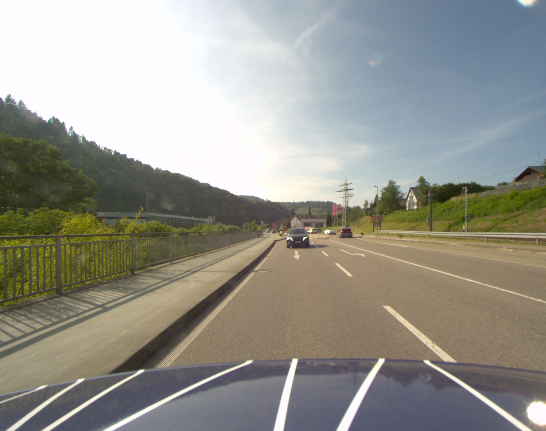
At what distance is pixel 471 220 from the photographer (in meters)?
38.4

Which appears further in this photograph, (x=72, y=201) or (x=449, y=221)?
(x=72, y=201)

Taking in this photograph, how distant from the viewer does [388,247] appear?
721 inches

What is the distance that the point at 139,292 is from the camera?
249 inches

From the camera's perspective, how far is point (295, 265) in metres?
11.3

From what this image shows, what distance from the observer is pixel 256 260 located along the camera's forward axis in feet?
40.6

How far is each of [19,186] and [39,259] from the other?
87167 millimetres

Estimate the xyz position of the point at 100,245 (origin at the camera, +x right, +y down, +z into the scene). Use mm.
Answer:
(-4748, 870, 7558)

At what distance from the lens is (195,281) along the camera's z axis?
7504 mm

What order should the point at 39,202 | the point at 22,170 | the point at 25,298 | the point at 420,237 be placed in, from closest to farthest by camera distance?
1. the point at 25,298
2. the point at 420,237
3. the point at 39,202
4. the point at 22,170

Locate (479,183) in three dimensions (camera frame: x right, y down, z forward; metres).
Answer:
(62.91, -9.85, 72.73)

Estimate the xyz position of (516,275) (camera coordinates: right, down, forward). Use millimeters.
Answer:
(7636, 1869, 7213)

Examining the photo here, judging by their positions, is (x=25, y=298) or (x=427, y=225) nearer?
(x=25, y=298)

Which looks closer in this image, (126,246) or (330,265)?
(126,246)

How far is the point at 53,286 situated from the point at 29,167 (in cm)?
9231

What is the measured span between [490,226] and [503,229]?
2940 millimetres

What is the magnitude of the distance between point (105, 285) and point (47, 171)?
86630mm

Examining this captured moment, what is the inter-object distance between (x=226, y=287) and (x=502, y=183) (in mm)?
58929

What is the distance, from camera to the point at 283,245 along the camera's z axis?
25.6 meters

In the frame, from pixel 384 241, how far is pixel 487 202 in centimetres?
2709

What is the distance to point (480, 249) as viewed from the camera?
14824 millimetres

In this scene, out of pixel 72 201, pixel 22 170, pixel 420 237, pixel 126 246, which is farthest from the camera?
pixel 72 201

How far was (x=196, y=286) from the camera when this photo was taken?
274 inches
